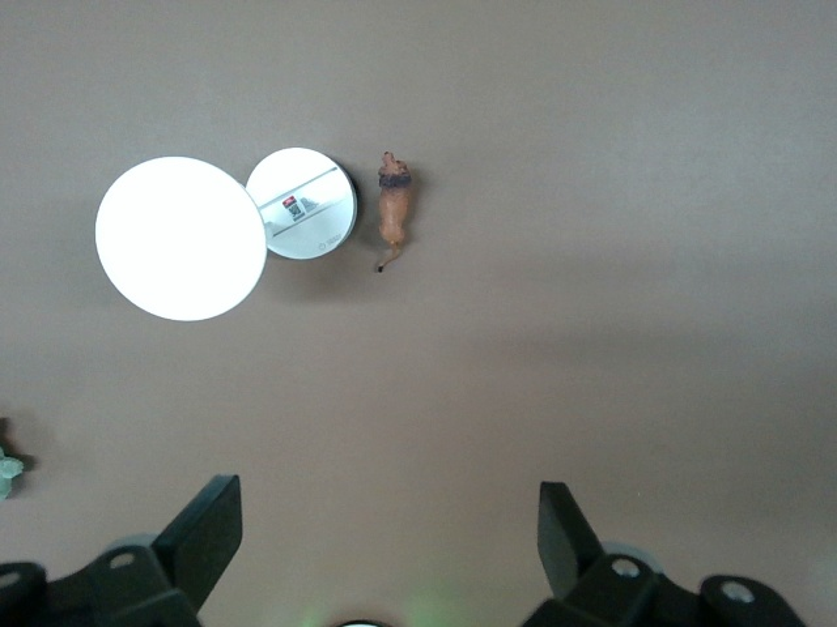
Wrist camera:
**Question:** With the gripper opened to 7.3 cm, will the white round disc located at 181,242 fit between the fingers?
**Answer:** No.

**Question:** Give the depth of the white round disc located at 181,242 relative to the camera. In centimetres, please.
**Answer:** 36.6 cm.

